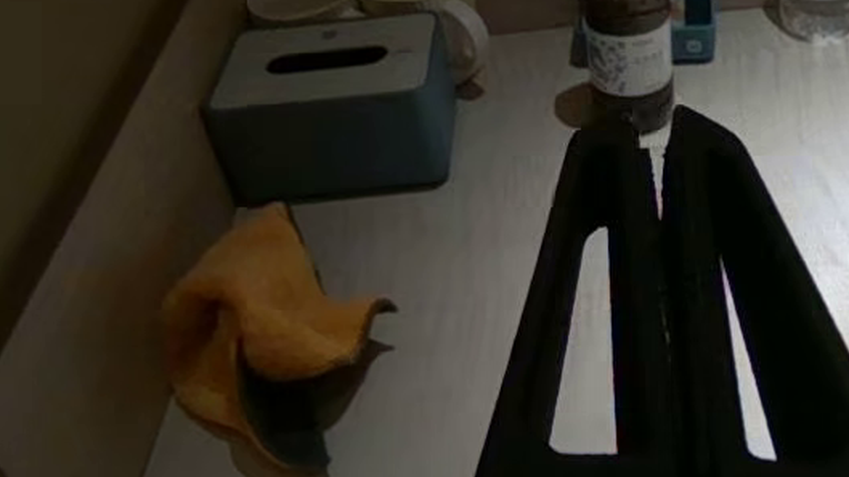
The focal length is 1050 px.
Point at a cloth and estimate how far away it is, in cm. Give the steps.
Position in the image: (252, 318)
Edge pixels: (218, 426), (312, 264)
Size in pixels = √((312 - 218)² + (426 - 264)²) = 187 px
Physical size ≈ 11.2 cm
Distance = focal length · physical size / size in pixels = 1050 · 11.2 / 187 = 62.9 cm
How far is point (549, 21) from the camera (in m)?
0.94
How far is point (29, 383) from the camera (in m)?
0.50
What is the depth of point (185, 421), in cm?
63.7
